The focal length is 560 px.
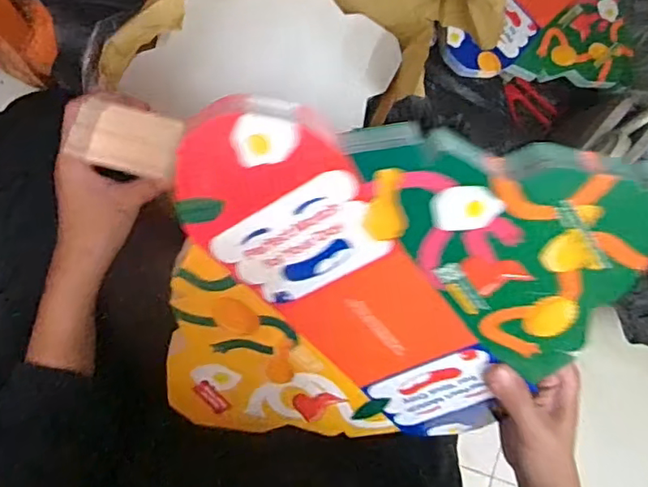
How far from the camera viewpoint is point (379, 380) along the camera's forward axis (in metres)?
0.37

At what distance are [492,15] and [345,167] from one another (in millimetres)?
330

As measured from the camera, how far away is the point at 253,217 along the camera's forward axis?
0.962 feet

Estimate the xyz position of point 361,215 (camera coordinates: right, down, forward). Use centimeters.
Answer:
(1.9, -1.5, 28.5)

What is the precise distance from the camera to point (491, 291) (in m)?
0.31

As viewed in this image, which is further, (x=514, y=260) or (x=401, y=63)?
(x=401, y=63)

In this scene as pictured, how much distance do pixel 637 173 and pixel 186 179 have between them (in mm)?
223

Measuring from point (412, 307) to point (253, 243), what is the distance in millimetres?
98

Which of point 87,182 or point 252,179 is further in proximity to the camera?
point 87,182

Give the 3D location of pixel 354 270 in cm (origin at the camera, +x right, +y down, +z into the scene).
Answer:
(1.6, 1.4, 31.0)

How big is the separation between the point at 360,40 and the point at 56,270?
15.88 inches

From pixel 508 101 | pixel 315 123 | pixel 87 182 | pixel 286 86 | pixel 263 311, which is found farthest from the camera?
pixel 508 101

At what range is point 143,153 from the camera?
1.116 feet

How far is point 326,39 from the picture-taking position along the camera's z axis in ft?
1.99

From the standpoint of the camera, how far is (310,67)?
0.61 metres

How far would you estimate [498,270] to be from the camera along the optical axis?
0.30 metres

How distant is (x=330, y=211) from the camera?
285 millimetres

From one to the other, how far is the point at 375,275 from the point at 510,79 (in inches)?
20.65

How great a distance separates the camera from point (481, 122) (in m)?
0.70

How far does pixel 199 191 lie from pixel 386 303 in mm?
122

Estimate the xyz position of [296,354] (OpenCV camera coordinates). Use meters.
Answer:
(-0.017, 0.068, 0.356)

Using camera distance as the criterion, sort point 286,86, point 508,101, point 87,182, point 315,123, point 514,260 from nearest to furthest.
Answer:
point 315,123
point 514,260
point 87,182
point 286,86
point 508,101

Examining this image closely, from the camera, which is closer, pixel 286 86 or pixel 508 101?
pixel 286 86
